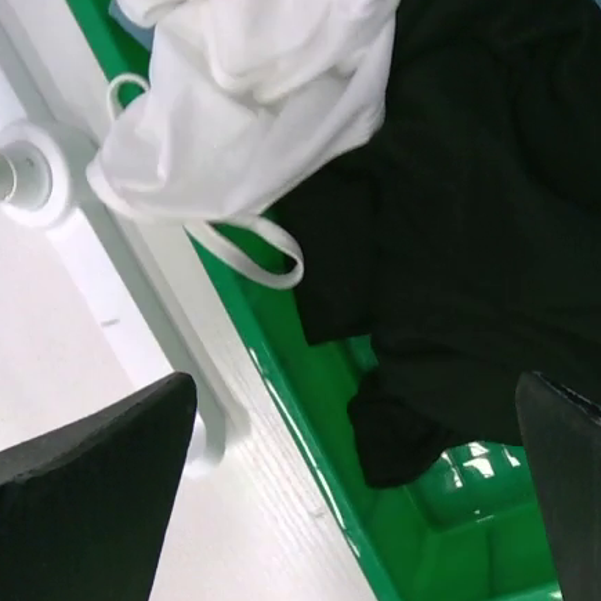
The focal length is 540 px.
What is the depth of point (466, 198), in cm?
19.3
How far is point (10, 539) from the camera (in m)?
0.070
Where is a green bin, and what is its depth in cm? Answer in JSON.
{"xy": [449, 547], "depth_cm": 28.3}
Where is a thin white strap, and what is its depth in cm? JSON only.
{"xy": [260, 225], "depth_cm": 23.7}
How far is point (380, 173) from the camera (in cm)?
22.8
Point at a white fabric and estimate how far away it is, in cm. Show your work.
Position in the image: (272, 60)
Edges: (125, 110), (372, 132)
Size in the image = √((372 − 125)² + (132 − 110)²) = 248 px
Actual size ≈ 9.8 cm
Distance from the camera = focal length × actual size / size in the image = 540 × 9.8 / 248 = 21.3 cm
